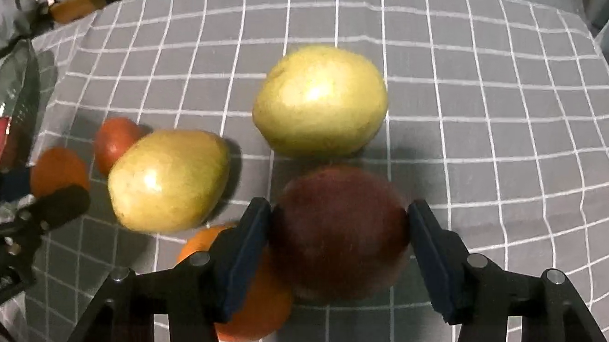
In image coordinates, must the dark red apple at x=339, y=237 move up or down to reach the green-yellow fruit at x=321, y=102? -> Up.
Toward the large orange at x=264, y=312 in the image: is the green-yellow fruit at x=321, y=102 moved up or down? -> Down.
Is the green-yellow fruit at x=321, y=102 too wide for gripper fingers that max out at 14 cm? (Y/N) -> N.
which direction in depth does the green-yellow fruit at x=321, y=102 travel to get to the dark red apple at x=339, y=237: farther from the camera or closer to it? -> Closer.
